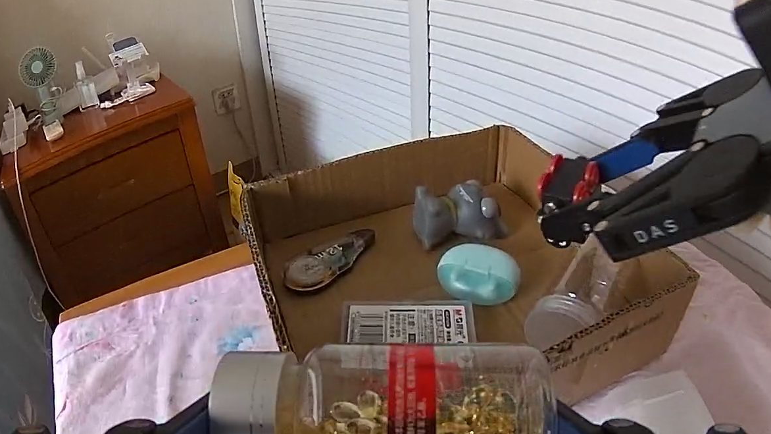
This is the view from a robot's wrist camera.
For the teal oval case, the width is 58 millimetres.
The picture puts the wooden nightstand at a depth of 990 millimetres.
